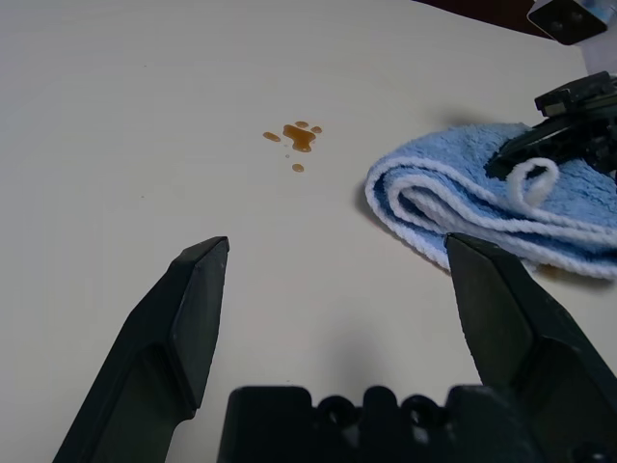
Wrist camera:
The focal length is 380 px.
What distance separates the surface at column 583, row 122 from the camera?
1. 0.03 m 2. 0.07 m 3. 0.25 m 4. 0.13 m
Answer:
3.
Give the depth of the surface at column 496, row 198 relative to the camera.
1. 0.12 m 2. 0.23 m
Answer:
2.
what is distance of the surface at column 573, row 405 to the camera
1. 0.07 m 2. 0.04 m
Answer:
1.
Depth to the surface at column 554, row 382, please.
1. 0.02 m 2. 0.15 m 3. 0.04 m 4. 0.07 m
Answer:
4.
